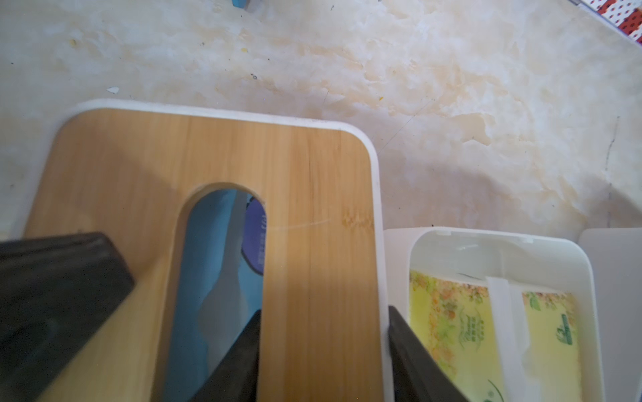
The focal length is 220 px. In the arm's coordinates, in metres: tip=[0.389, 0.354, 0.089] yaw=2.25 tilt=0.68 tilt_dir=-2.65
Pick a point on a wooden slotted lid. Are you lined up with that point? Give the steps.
Wooden slotted lid: at (313, 194)
Where the gripper would land if it went straight down: (324, 326)
Error right in the picture ≈ -0.007 m
Error up in the picture ≈ 0.049 m
Picture right, in the arm's axes = (cos(yaw), sin(yaw)) = (cos(2.25), sin(2.25)) = (-0.628, 0.778)
Picture up, in the arm's axes = (-sin(yaw), cos(yaw)) = (-0.778, -0.628)
Move = error right · picture right + error up · picture up = -0.007 · (-0.628, 0.778) + 0.049 · (-0.778, -0.628) = (-0.034, -0.036) m
Goal = tip + move = (0.389, 0.354) + (-0.034, -0.036) = (0.355, 0.318) m
Length of the move = √((-0.034)² + (-0.036)²) = 0.050 m
Lined up (within 0.02 m)? 0.050 ≥ 0.02, so no
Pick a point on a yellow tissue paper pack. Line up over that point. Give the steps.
Yellow tissue paper pack: at (458, 323)
Where the gripper would land if it went straight down: (324, 326)
Error right in the picture ≈ 0.083 m
Error up in the picture ≈ -0.009 m
Picture right, in the arm's axes = (cos(yaw), sin(yaw)) = (cos(2.25), sin(2.25)) = (-0.628, 0.778)
Picture up, in the arm's axes = (-sin(yaw), cos(yaw)) = (-0.778, -0.628)
Move = error right · picture right + error up · picture up = 0.083 · (-0.628, 0.778) + (-0.009) · (-0.778, -0.628) = (-0.045, 0.070) m
Goal = tip + move = (0.389, 0.354) + (-0.045, 0.070) = (0.344, 0.424) m
Length of the move = √((-0.045)² + 0.070²) = 0.083 m
Lined up before the move (within 0.02 m)? 0.083 ≥ 0.02, so no
